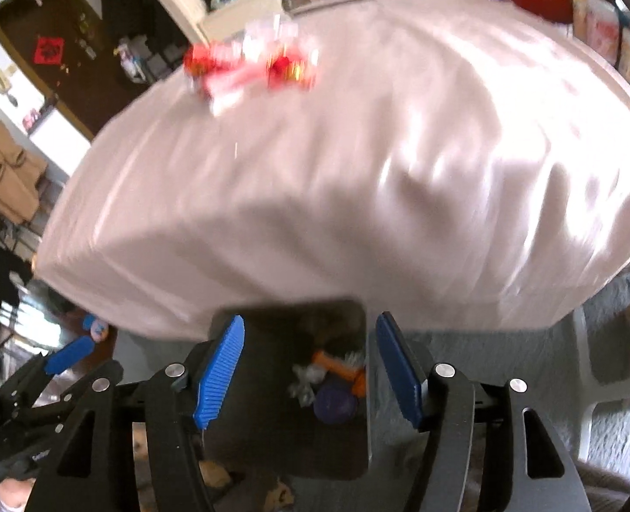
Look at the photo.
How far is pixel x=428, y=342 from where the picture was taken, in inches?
Around 16.8 in.

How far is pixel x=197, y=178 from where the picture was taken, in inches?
Around 7.4 in.

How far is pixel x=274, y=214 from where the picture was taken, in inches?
Around 6.4 in.

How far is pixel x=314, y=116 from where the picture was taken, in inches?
Around 6.8 in.

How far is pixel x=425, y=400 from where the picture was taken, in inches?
Around 2.6 in.

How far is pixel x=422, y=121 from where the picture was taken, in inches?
Around 5.4 in.

